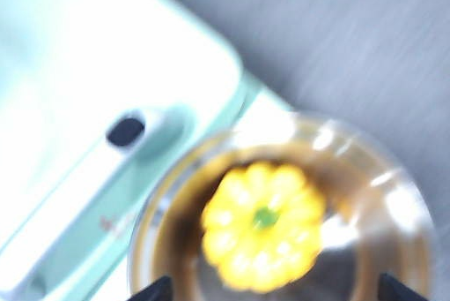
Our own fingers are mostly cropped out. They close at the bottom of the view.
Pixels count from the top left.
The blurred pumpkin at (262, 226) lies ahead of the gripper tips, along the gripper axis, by 108 mm.
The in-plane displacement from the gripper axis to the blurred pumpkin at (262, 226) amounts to 7 mm to the left and 31 mm down.
